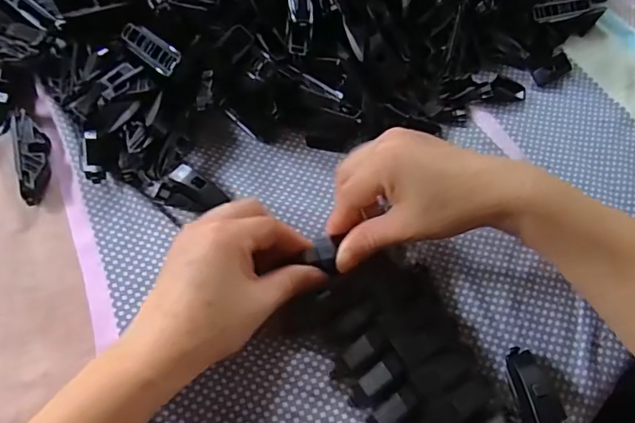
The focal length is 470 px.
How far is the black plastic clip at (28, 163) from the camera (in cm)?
33.5
